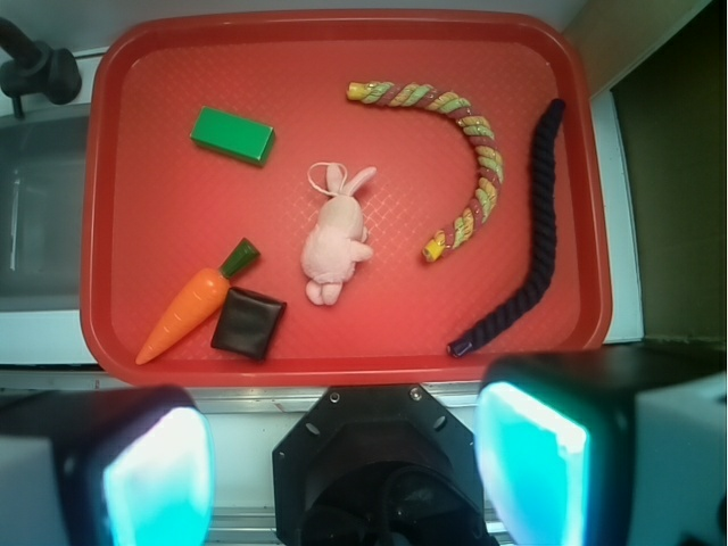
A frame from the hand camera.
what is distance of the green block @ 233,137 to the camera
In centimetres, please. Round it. 28 cm
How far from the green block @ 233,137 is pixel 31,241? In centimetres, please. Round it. 19 cm
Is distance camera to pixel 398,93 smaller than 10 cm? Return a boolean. false
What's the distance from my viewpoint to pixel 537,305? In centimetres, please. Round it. 29 cm
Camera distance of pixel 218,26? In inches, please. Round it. 12 in
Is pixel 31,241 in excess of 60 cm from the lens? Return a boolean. false
